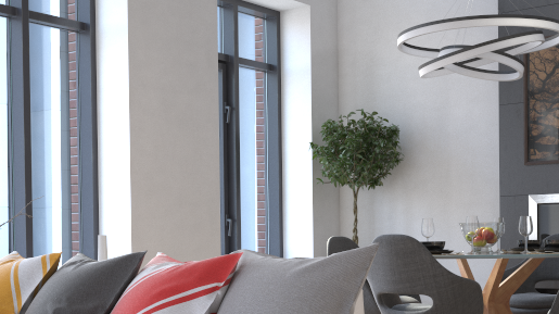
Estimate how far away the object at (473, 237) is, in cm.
561.8
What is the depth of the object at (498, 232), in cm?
611.3
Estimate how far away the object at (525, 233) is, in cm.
577.0
